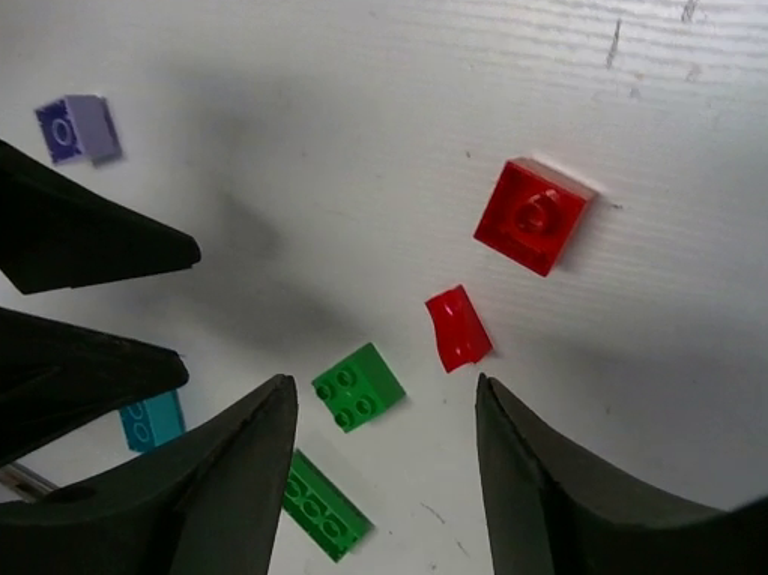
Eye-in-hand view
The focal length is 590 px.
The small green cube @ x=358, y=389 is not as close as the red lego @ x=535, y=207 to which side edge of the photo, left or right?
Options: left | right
right

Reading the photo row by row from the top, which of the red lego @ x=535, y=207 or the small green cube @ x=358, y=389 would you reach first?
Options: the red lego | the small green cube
the red lego

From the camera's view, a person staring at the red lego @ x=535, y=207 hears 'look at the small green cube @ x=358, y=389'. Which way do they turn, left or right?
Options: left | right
left

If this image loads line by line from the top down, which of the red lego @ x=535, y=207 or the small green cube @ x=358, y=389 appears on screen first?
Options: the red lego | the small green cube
the red lego

